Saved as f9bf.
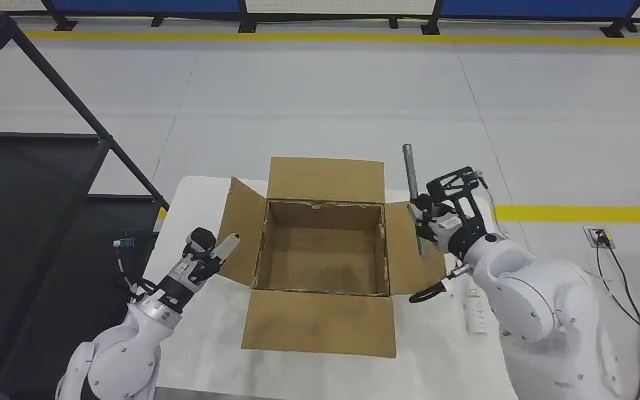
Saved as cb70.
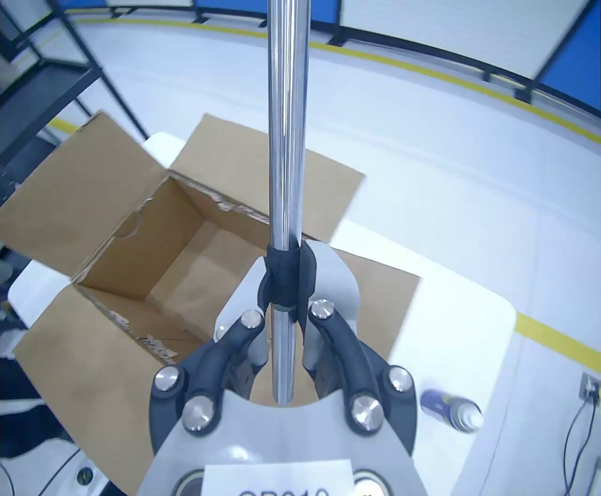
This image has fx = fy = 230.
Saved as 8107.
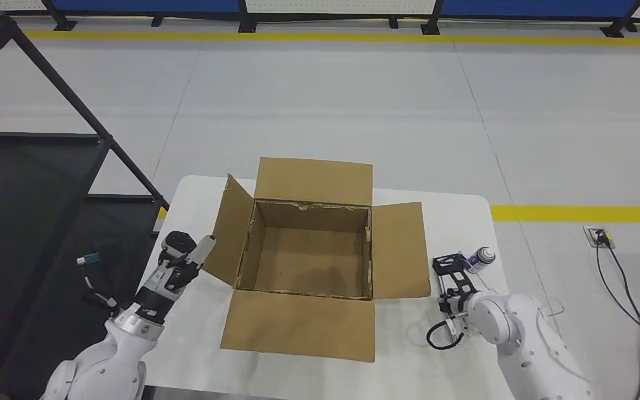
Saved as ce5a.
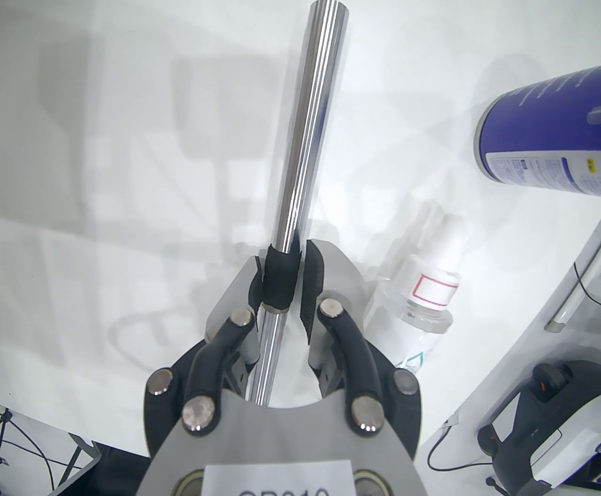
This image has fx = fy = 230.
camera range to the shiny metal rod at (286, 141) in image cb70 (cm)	10.1
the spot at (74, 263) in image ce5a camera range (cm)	13.9
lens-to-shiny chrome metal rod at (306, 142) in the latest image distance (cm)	11.1
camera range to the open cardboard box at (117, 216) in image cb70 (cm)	34.5
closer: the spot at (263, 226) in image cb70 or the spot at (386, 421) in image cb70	spot at (386, 421) in image cb70
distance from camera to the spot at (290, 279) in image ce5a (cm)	11.4
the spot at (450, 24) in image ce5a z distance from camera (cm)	10.1
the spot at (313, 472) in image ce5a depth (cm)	5.1
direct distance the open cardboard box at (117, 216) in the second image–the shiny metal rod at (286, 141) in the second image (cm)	36.4
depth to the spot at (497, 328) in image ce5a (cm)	16.2
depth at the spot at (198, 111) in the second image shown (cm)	158.6
